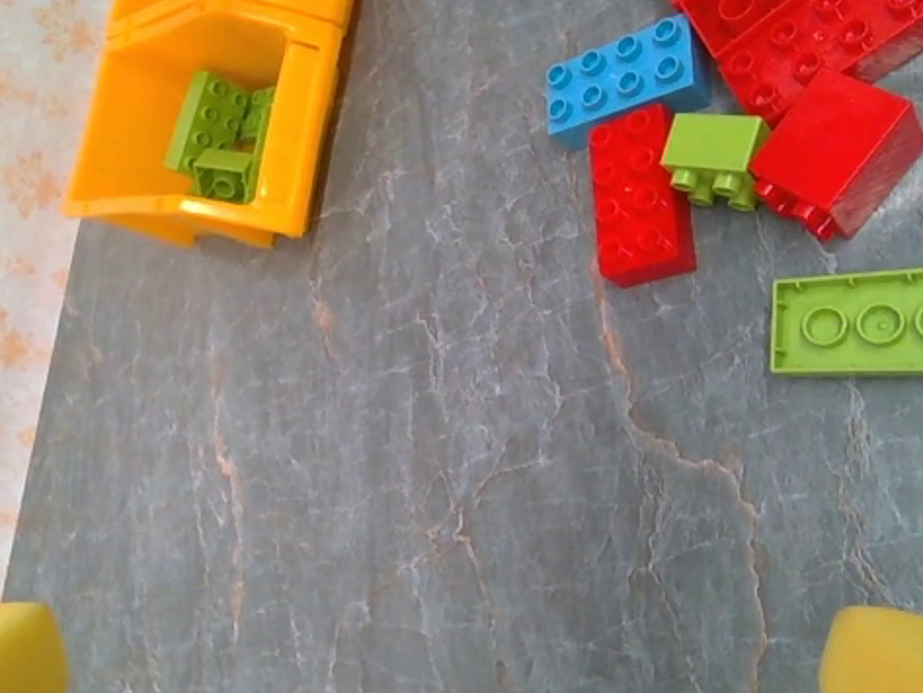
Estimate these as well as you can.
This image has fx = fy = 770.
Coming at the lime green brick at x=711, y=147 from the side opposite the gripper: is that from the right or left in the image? right
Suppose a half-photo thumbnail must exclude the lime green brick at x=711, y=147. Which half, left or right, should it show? left
